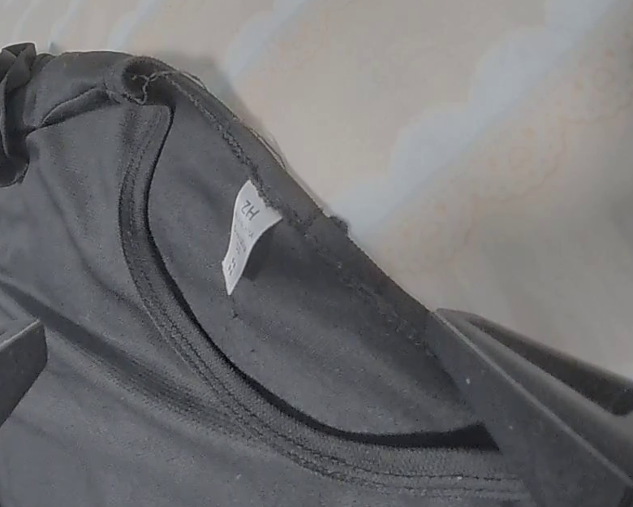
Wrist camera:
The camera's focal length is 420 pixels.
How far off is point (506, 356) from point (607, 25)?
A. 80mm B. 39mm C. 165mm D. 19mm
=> A
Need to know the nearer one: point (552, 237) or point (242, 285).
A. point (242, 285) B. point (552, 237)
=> B
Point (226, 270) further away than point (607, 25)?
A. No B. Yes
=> B
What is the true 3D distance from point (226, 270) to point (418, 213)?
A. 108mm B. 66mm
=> B
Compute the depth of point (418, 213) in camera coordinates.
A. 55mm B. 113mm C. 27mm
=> B
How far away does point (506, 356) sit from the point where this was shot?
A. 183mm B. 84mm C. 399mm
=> B
